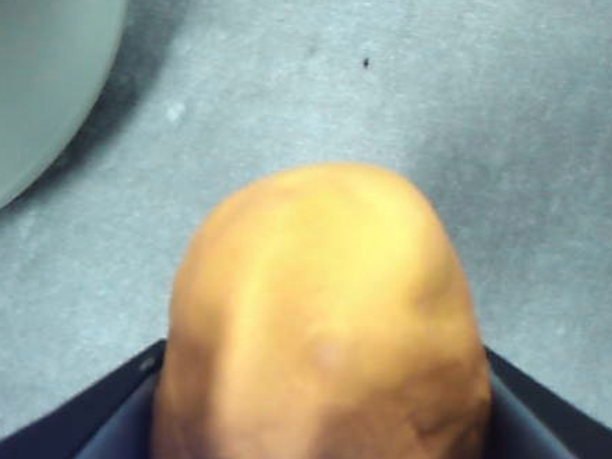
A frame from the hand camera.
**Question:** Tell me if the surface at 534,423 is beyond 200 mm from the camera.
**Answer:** No

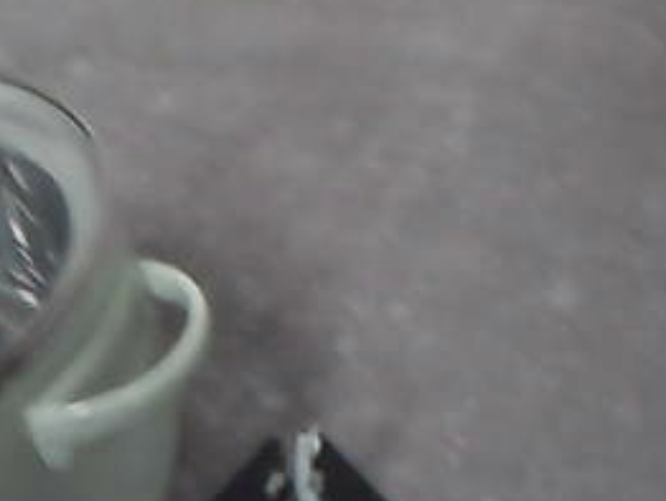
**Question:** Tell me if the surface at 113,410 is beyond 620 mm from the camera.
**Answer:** No

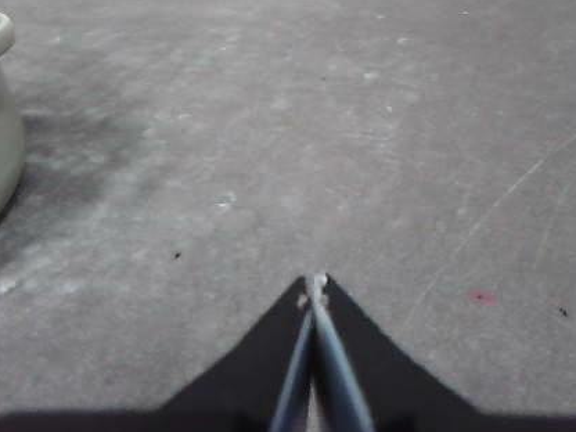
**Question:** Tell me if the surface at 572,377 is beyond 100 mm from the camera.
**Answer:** Yes

